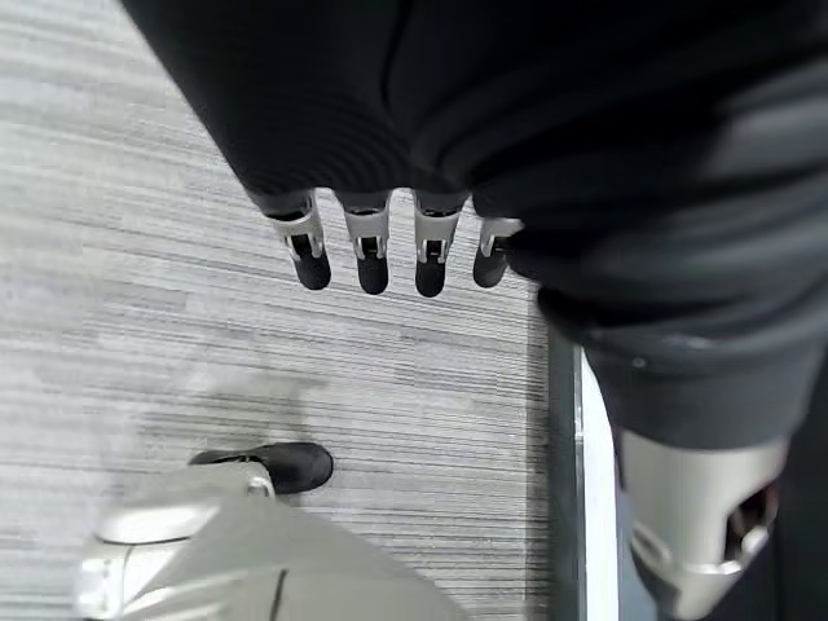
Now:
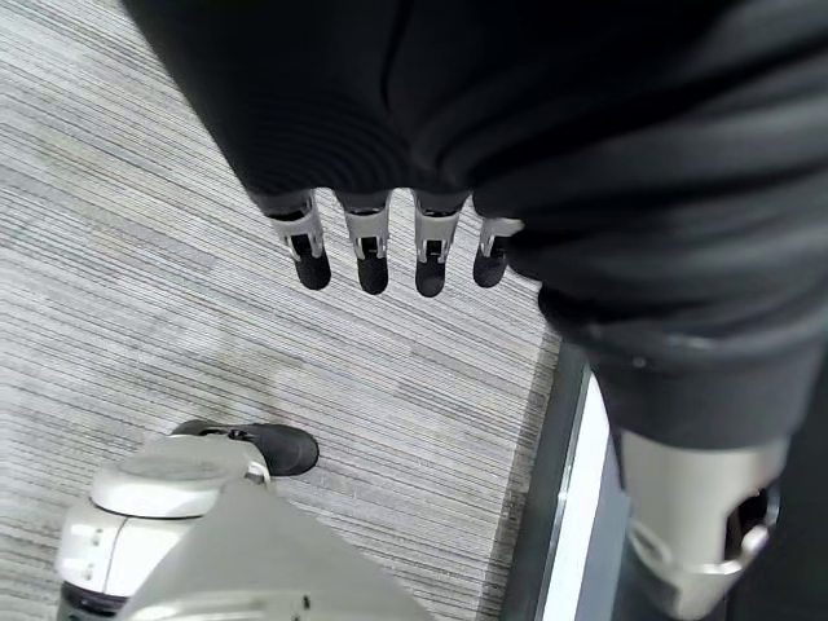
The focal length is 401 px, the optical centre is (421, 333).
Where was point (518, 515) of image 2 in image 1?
[544, 468]
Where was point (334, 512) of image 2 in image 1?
[361, 508]
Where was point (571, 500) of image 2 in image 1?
[587, 440]
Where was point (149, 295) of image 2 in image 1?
[131, 346]
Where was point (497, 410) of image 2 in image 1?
[499, 372]
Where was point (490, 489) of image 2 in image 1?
[511, 449]
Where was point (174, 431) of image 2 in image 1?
[188, 469]
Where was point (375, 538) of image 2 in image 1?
[408, 523]
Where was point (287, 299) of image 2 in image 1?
[265, 316]
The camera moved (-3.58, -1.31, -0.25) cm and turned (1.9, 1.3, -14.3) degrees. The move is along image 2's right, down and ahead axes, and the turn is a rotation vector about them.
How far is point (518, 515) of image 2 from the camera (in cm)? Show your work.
Match in image 1: (544, 468)
Lens distortion: small
Without the rotation = (544, 468) rotated by (-1.9, -1.3, 14.3) degrees = (497, 507)
Disparity in x = 497 - 518 = -21 px
Pixels from centre = 497 - 421 = 76 px
Depth = (focal length * move right - pixels from centre * move ahead) / disparity = (401 * (-3.58) - 76 * (-0.25)) / (-21) = (-1435.58 - (-19)) / (-21) = -1416.58 / (-21) = 67.5 cm
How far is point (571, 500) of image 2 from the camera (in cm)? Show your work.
Match in image 1: (587, 440)
Lens distortion: small
Without the rotation = (587, 440) rotated by (-1.9, -1.3, 14.3) degrees = (545, 490)
Disparity in x = 545 - 571 = -26 px
Pixels from centre = 545 - 421 = 124 px
Depth = (focal length * move right - pixels from centre * move ahead) / disparity = (401 * (-3.58) - 124 * (-0.25)) / (-26) = (-1435.58 - (-31)) / (-26) = -1404.58 / (-26) = 54.0 cm
